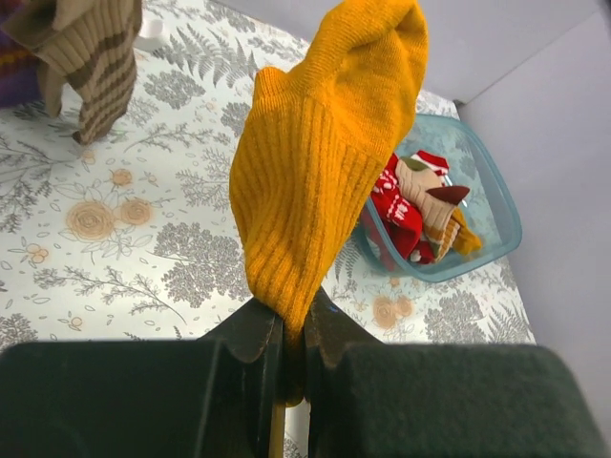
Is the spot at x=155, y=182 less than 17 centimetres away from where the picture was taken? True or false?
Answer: false
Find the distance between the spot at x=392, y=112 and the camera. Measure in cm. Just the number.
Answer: 11.3
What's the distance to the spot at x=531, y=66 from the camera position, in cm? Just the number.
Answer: 77.0
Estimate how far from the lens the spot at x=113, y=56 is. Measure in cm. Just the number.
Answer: 26.0
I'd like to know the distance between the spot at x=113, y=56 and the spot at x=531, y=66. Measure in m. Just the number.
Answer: 0.830
